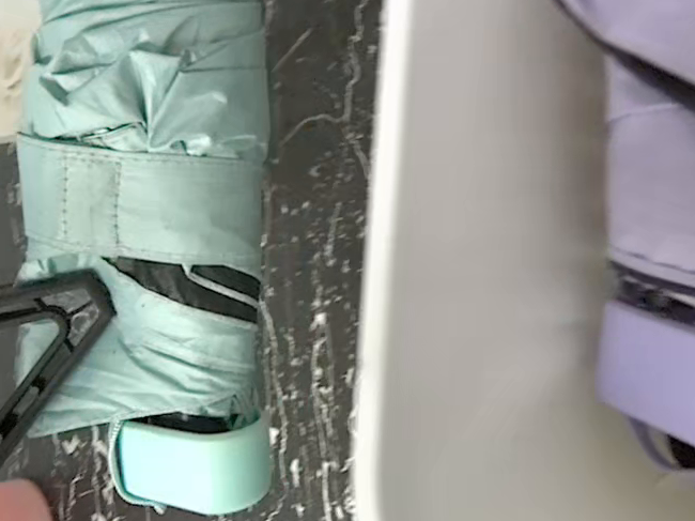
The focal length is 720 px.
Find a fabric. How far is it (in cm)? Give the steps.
Position in the image: (144, 113)
Edge pixels: (22, 180), (261, 176)
Size in pixels = √((261 - 22)² + (180 - 176)²) = 239 px
Physical size ≈ 7.2 cm
Distance = focal length · physical size / size in pixels = 720 · 7.2 / 239 = 21.7 cm
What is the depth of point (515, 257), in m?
0.17
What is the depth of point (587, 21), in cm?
14.4
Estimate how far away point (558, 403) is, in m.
0.18
